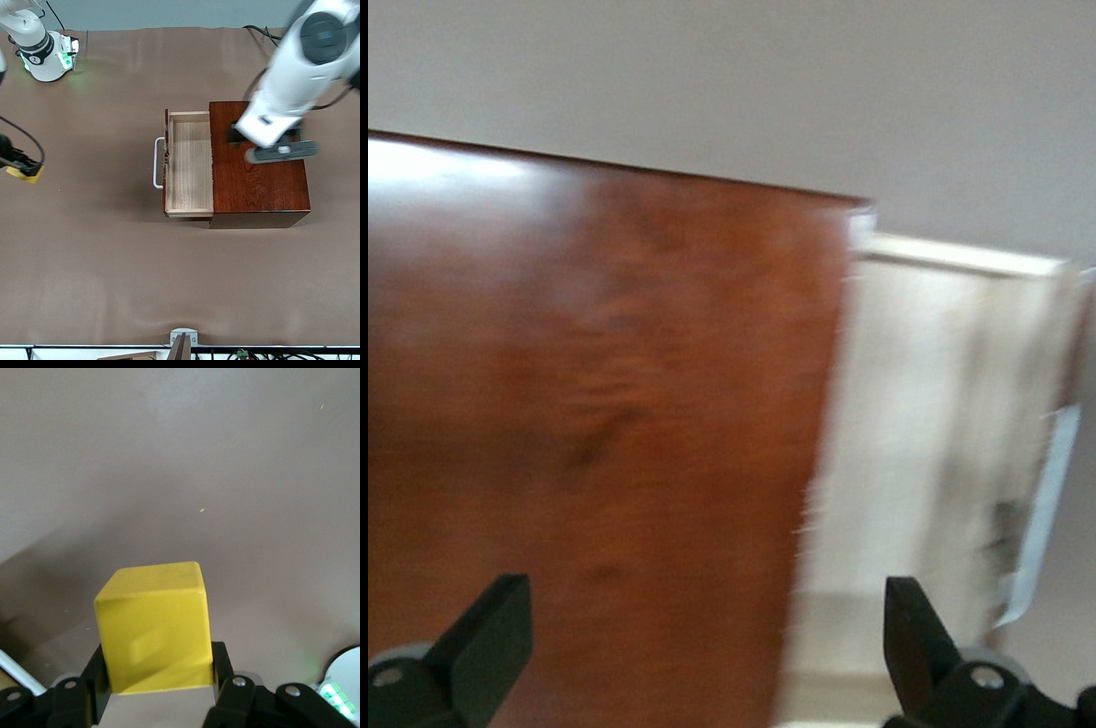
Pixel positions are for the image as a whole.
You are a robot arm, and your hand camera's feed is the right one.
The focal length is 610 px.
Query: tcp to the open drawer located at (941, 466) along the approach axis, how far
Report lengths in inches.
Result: 11.1 in
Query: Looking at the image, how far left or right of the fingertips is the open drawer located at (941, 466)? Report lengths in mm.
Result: right 155 mm
